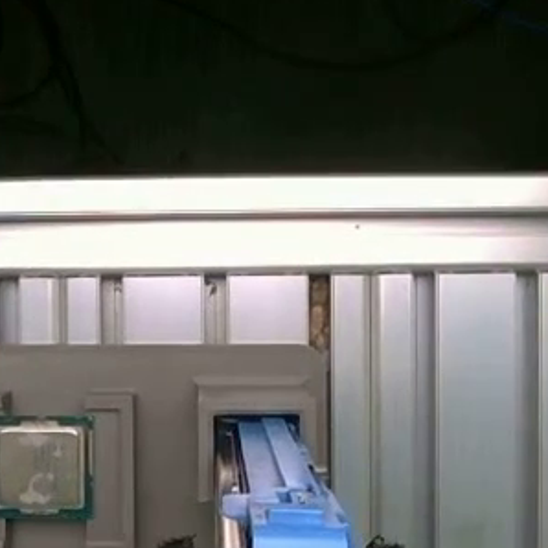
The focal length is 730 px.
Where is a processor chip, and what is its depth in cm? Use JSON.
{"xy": [37, 453], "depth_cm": 25.7}
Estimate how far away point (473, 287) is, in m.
0.28
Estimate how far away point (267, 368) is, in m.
0.27
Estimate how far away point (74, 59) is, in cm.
109.1
